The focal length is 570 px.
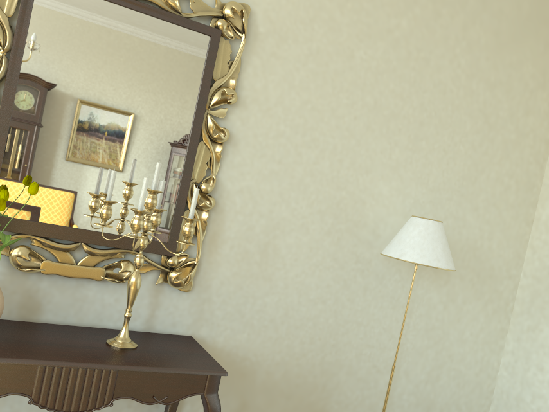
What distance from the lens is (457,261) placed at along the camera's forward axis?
135 inches

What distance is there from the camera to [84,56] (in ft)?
7.73

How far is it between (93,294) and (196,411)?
2.61ft

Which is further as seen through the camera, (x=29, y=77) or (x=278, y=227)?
(x=278, y=227)

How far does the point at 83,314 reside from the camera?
2.50 m

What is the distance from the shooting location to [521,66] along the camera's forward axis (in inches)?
137

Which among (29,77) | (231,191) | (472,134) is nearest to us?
(29,77)

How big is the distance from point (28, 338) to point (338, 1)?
6.94 feet

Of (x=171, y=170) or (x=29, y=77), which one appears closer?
(x=29, y=77)

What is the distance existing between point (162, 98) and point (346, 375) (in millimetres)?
1794

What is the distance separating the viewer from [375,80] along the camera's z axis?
9.98 feet

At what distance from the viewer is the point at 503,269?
3603mm

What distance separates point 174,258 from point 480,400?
2.30 meters

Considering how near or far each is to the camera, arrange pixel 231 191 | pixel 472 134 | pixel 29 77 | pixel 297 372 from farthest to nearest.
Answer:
pixel 472 134, pixel 297 372, pixel 231 191, pixel 29 77

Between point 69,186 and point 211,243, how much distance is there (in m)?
0.71

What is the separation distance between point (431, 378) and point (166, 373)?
6.32ft

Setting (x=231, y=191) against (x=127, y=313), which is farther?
(x=231, y=191)

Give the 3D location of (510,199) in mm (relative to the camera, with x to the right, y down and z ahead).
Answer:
(1470, -39, 3563)

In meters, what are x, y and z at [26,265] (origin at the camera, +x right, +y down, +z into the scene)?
(-1.04, 0.25, 2.38)

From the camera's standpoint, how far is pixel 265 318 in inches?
114

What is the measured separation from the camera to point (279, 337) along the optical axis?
295 cm

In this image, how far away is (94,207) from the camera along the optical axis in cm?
243

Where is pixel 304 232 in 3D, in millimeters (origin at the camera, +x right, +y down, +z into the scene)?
(155, 137, 2948)
